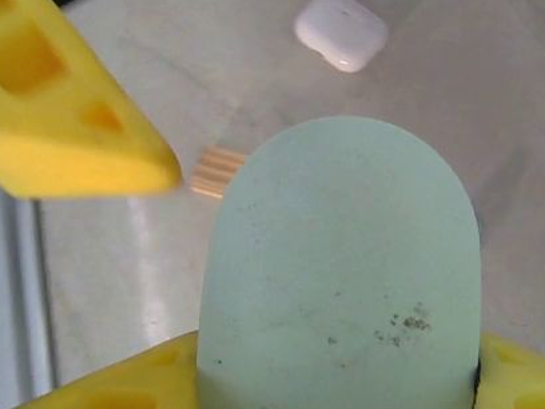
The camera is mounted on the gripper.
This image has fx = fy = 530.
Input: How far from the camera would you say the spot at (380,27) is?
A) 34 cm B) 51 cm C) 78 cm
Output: A
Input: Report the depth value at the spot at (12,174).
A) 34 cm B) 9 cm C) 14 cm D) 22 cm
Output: B
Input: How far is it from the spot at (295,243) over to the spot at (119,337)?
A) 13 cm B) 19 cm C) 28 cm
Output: C
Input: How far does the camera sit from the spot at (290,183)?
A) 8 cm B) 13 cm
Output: A
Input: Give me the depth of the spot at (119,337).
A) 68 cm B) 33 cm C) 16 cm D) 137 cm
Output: B
